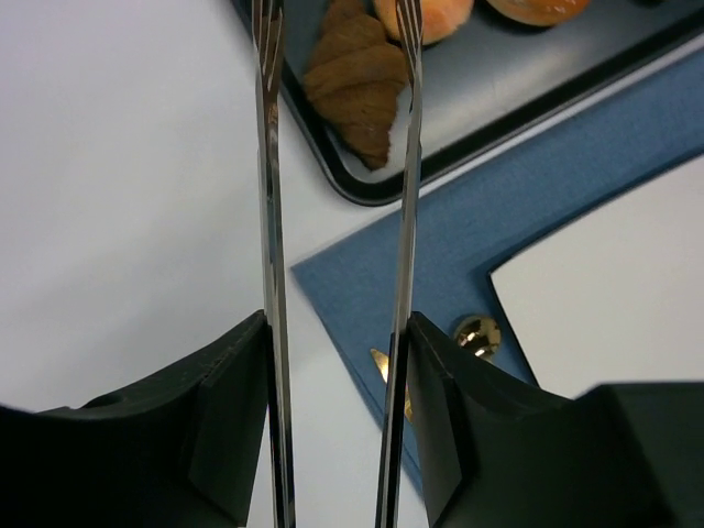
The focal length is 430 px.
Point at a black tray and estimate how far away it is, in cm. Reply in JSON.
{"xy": [502, 76], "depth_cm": 32.2}
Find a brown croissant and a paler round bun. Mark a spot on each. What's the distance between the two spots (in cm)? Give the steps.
Brown croissant: pixel (355, 77), depth ≈ 27.2 cm
Paler round bun: pixel (436, 28), depth ≈ 28.8 cm
Gap in the image plane ≈ 6.8 cm
Depth gap = 28.8 - 27.2 = 1.6 cm
Total distance = sqrt(gap in the image plane^2 + depth gap^2) = sqrt(6.8^2 + 1.6^2) = 7.0 cm
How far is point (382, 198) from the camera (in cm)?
32.5
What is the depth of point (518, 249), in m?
0.346
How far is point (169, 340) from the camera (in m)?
0.351
